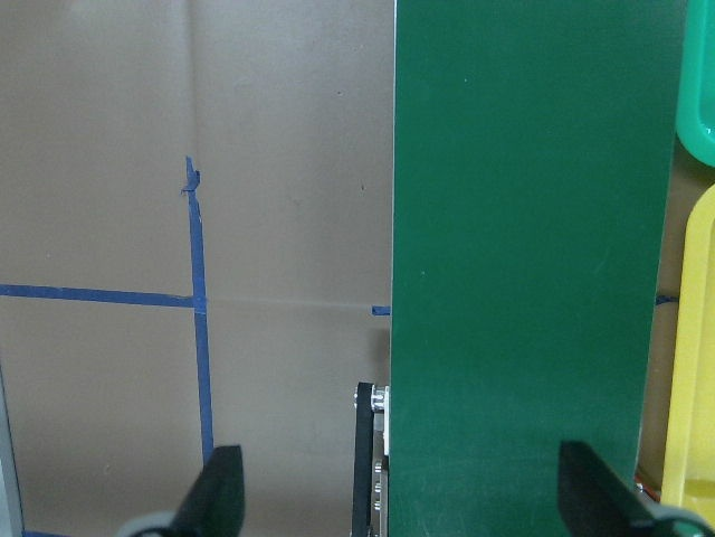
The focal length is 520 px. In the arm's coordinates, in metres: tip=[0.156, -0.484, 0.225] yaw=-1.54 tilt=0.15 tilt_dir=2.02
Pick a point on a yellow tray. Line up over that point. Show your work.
Yellow tray: pixel (688, 474)
Where the gripper would land: (416, 326)
Error right in the picture ≈ 0.194 m
Error up in the picture ≈ -0.127 m
Picture right, in the arm's axes = (cos(yaw), sin(yaw)) = (cos(-1.54), sin(-1.54)) = (0.031, -1.000)
Picture up, in the arm's axes = (-sin(yaw), cos(yaw)) = (1.000, 0.031)
Move = error right × picture right + error up × picture up = 0.194 × (0.031, -1.000) + (-0.127) × (1.000, 0.031) = (-0.121, -0.198) m
Target = tip + move = (0.156, -0.484) + (-0.121, -0.198) = (0.035, -0.682) m
Length of the move = √((-0.121)² + (-0.198)²) = 0.232 m
Already lined up (within 0.02 m)? 0.232 ≥ 0.02, so no
